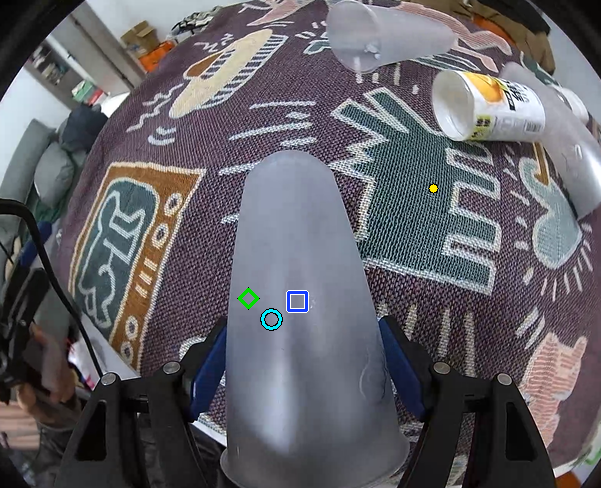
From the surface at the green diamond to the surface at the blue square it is 0.020m.
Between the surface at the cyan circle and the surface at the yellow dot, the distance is 0.149m.
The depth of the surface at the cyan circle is 0.078m.
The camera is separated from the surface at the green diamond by 0.087m.
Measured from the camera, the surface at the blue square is 0.079m away.
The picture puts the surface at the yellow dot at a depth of 0.154m.
